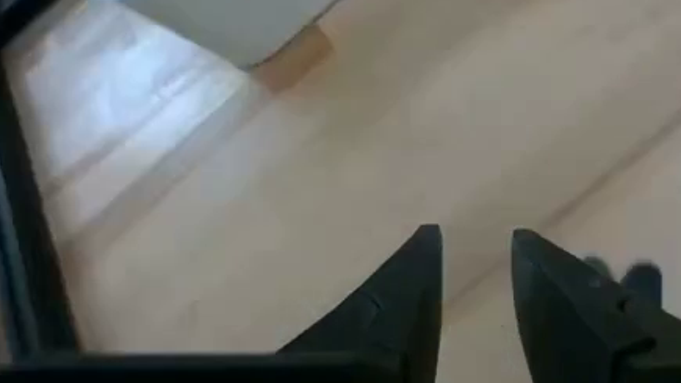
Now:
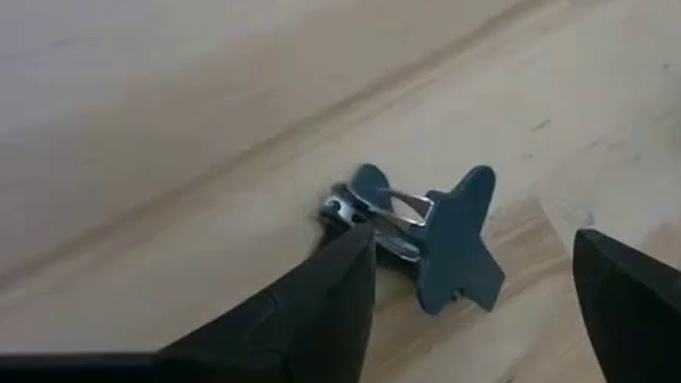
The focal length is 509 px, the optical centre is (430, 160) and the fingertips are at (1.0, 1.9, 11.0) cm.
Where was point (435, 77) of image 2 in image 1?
[659, 155]
